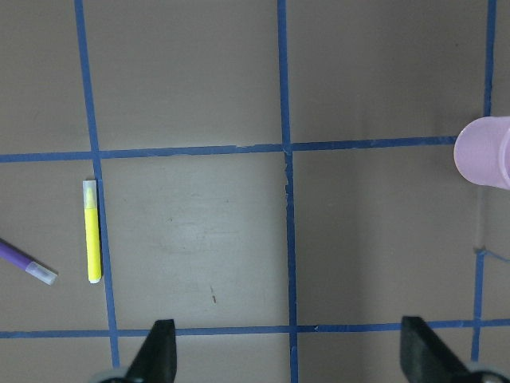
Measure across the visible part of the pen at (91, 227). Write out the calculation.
Actual span ≈ 13.1 cm
Edges: (89, 180), (95, 282)
Span in pixels = sqrt((95 - 89)^2 + (282 - 180)^2) = 102 px
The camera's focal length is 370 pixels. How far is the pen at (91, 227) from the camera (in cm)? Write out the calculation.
Distance from the camera = focal length * actual span / span in pixels = 370 * 13.1 / 102 = 47.5 cm
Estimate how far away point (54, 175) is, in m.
0.468
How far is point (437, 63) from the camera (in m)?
0.440
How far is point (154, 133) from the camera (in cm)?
45.8
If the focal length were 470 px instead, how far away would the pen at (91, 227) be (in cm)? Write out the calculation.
Distance from the camera = focal length * actual span / span in pixels = 470 * 13.1 / 102 = 60.4 cm
